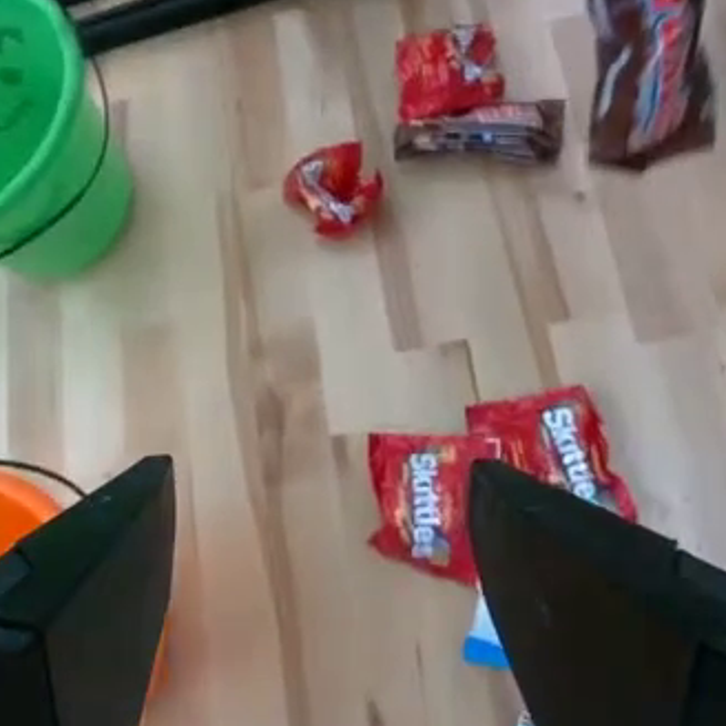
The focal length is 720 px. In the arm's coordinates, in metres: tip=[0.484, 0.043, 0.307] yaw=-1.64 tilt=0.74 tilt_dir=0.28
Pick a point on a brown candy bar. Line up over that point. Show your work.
Brown candy bar: at (510, 131)
Going straight down, the gripper lands at: (448, 578)
Error right in the image ~ 0.059 m
Error up in the image ~ 0.252 m
Image right, in the arm's axes = (cos(yaw), sin(yaw)) = (cos(-1.64), sin(-1.64)) = (-0.069, -0.998)
Image up, in the arm's axes = (-sin(yaw), cos(yaw)) = (0.998, -0.069)
Move = error right * image right + error up * image up = 0.059 * (-0.069, -0.998) + 0.252 * (0.998, -0.069) = (0.247, -0.076) m
Target = tip + move = (0.484, 0.043) + (0.247, -0.076) = (0.731, -0.033) m
Length of the move = sqrt(0.247**2 + (-0.076)**2) = 0.258 m
Lined up already (within 0.02 m)? 0.258 >= 0.02, so no
